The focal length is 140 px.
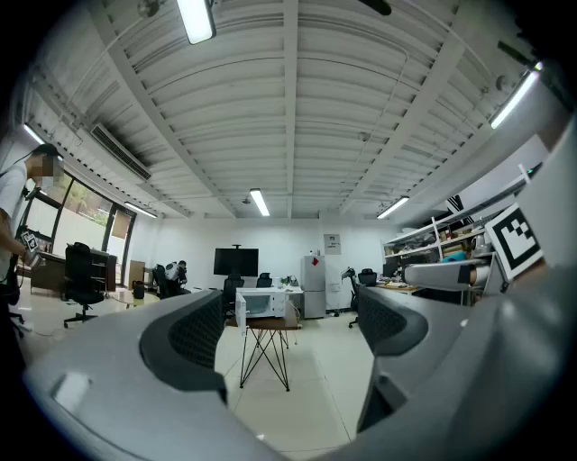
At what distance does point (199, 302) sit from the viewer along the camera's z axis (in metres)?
0.057

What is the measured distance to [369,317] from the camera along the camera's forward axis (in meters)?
0.066

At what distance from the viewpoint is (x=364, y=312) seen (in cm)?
7.0

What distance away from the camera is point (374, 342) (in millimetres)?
56

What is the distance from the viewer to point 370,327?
0.204ft

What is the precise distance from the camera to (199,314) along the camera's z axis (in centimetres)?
5.3

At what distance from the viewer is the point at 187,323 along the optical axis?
0.043 m

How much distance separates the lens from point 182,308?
0.048 meters

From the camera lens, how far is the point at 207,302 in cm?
6.1
